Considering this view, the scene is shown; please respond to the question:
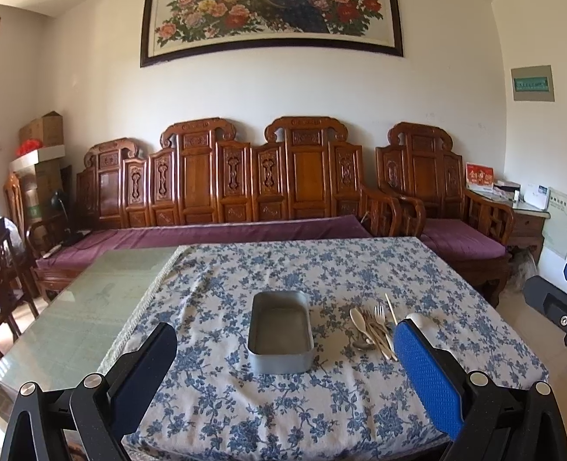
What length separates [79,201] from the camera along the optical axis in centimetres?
166.6

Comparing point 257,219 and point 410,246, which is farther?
point 257,219

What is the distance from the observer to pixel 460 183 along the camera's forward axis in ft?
5.39

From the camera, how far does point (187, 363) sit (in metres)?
0.47

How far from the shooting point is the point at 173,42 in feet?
4.63

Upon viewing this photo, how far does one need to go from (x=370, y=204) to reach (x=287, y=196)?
516 mm

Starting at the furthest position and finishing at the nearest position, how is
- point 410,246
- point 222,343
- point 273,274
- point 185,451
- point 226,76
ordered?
point 226,76
point 410,246
point 273,274
point 222,343
point 185,451

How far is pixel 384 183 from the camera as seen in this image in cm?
166.4

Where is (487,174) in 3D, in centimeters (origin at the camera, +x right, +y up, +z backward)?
(156.1, 46.3, -159.5)

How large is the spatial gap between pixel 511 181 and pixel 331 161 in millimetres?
1616

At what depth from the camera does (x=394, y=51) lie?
1449 millimetres

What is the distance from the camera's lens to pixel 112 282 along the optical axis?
0.77 metres

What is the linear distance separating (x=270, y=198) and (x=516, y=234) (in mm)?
1606

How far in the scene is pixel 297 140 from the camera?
64.36 inches

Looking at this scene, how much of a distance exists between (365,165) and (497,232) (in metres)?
0.99

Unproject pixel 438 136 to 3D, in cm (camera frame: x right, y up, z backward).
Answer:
(109.6, 68.7, -160.5)

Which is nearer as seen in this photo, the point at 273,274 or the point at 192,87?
the point at 273,274
